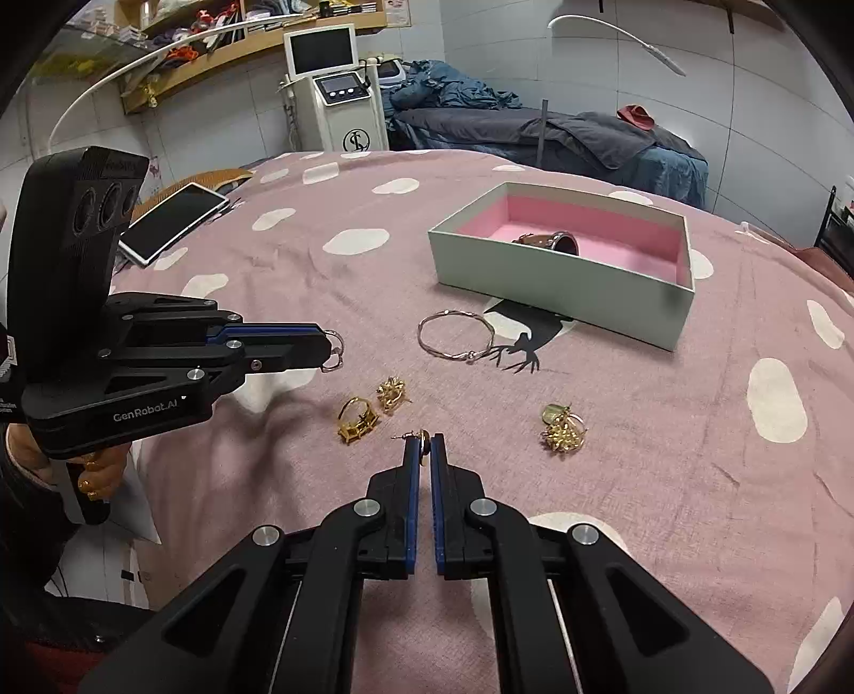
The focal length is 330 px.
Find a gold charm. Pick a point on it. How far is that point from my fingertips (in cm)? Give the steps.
Where the fingertips would meet: pixel (429, 450), depth ≈ 12.9 cm
Gold charm: pixel (351, 432), depth ≈ 16.8 cm
Ahead = object depth - fingertip depth = 16.8 - 12.9 = 3.9 cm
Right of the fingertips ≈ -4.1 cm
Down from the fingertips ≈ 0.2 cm
Distance = √(ahead² + right² + down²) = √(3.9² + (-4.1)² + 0.2²) = 5.7 cm
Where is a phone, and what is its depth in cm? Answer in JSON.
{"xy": [170, 220], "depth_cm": 47.0}
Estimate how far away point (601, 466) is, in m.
0.134
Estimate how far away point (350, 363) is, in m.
0.207
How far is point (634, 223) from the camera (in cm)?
25.5
